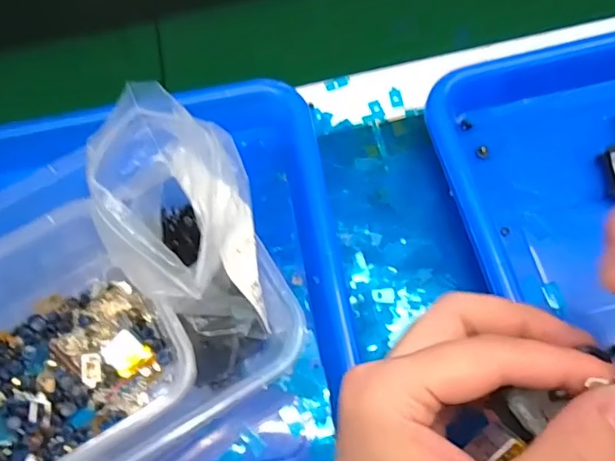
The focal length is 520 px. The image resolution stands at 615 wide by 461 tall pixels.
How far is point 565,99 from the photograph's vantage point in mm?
327

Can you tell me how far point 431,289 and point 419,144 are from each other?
0.097 metres

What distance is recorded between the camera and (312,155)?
30.1cm

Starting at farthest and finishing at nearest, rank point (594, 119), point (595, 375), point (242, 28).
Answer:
1. point (242, 28)
2. point (594, 119)
3. point (595, 375)

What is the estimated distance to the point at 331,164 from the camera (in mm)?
327

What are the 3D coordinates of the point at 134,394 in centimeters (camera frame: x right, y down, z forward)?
(-9.0, 8.5, 26.8)

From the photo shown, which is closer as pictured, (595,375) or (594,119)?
(595,375)

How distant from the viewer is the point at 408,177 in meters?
0.320

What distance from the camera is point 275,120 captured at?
323 mm

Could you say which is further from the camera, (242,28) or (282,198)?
(242,28)

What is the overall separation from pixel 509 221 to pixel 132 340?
0.218 meters

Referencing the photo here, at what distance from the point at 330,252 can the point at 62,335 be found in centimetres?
15.1

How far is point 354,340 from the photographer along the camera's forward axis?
260 millimetres

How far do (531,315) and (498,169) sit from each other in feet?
0.467

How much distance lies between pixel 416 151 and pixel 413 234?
58 millimetres

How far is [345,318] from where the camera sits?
0.263m

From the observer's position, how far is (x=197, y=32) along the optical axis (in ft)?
2.171

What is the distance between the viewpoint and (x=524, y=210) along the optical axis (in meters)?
0.298

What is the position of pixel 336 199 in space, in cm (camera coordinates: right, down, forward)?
(1.8, -1.9, 31.6)

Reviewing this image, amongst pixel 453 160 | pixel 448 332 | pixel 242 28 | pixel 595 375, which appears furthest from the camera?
pixel 242 28

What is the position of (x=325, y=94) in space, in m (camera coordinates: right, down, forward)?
(0.012, -0.092, 0.348)

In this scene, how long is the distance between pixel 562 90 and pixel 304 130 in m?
0.166
